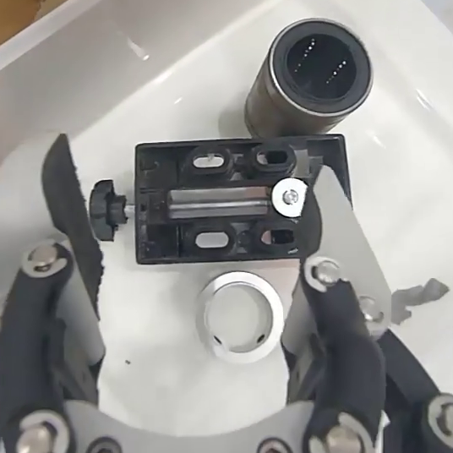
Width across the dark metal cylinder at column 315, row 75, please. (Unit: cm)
4.8 centimeters
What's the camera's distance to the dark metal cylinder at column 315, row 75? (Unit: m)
0.198 meters
